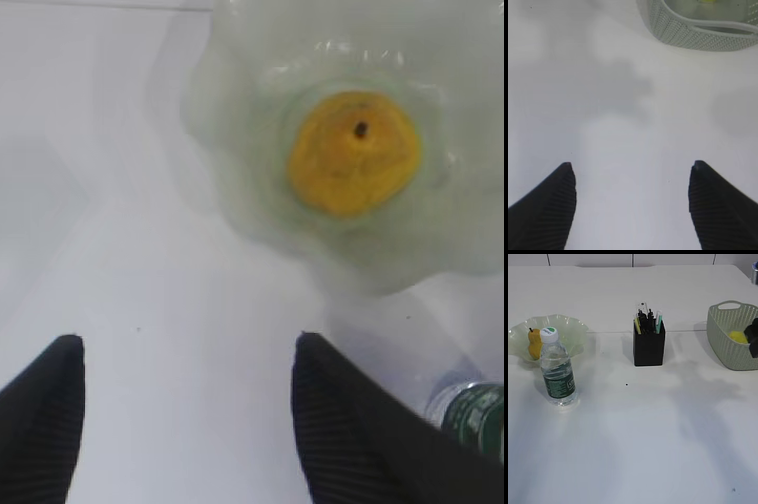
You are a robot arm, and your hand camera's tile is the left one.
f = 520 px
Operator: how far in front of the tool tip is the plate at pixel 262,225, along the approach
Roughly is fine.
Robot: 8 inches.
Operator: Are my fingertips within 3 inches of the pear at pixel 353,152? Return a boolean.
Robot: False
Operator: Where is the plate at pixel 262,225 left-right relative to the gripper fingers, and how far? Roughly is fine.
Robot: 2 inches to the right.
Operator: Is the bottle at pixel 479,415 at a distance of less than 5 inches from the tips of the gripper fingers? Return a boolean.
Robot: False
